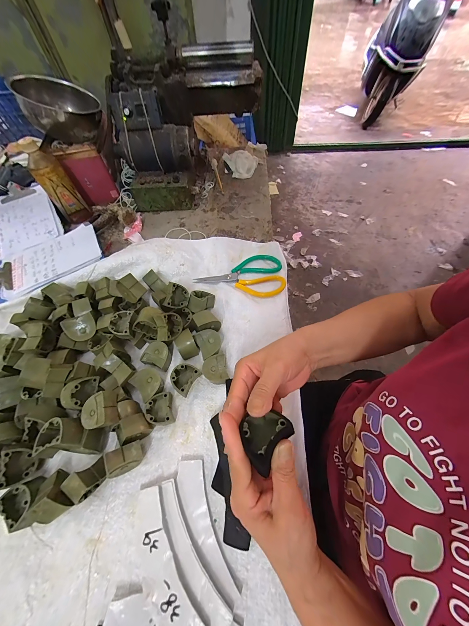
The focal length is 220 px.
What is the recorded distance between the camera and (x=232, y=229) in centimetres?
57.0

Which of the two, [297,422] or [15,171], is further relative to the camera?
[15,171]

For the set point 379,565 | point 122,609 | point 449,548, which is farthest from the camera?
point 122,609

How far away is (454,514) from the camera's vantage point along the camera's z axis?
13.9 centimetres

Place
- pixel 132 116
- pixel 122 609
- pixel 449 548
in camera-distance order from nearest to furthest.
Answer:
pixel 449 548, pixel 122 609, pixel 132 116

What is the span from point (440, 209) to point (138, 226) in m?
2.11

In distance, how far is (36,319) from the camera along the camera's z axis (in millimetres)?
409

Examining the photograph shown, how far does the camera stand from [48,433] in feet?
1.00

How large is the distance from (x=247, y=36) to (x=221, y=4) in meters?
0.19

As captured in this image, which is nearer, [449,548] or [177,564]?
[449,548]

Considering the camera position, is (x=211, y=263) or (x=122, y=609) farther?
(x=211, y=263)

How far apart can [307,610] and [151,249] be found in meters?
0.54

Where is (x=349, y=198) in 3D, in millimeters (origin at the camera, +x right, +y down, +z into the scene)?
(884, -875, 1706)

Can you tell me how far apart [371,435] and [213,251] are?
427 millimetres

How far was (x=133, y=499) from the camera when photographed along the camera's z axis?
30.5 cm

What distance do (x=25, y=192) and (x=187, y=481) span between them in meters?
0.80

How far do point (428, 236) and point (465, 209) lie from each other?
0.46 m

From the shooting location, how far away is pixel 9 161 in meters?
0.61

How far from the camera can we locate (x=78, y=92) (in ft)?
1.91

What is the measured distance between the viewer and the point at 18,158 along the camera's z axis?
61.4 cm

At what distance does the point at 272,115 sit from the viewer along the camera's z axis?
1.57 meters

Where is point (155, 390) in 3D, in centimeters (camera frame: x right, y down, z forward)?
(-12.5, 12.3, 35.0)

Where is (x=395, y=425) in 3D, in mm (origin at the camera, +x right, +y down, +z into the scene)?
(136, 95, 187)
